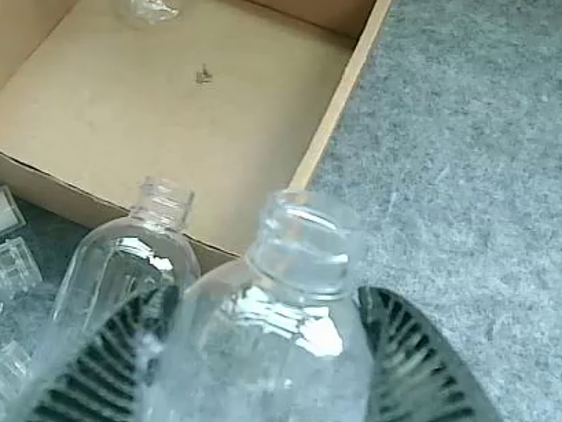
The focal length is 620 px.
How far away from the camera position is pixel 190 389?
4.29 inches

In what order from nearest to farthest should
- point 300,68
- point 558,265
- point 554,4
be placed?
1. point 558,265
2. point 300,68
3. point 554,4

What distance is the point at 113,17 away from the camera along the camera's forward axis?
0.306 meters

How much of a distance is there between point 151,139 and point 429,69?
144mm

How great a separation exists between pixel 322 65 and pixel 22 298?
171 millimetres

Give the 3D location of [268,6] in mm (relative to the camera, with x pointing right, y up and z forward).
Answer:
(-6, 106, 316)

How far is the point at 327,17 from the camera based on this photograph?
30.8cm

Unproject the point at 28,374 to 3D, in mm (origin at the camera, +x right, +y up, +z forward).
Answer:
(-89, -58, 224)

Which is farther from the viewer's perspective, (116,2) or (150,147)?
(116,2)

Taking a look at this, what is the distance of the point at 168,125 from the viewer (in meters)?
0.278

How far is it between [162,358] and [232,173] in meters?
0.165

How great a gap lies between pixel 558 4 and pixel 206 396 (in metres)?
0.327

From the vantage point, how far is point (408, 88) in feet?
1.000

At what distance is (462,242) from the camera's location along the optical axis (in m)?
0.266

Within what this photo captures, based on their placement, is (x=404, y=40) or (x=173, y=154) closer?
(x=173, y=154)

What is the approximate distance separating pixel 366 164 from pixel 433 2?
4.68 inches

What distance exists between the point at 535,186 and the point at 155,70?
18.5cm

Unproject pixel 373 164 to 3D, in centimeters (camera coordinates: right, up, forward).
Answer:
(4.2, 2.1, 28.1)

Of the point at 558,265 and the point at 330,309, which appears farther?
the point at 558,265

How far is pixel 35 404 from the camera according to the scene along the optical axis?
0.086m

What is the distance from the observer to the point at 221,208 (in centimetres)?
26.1

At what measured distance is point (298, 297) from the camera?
0.111 meters

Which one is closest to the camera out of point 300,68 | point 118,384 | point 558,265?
point 118,384
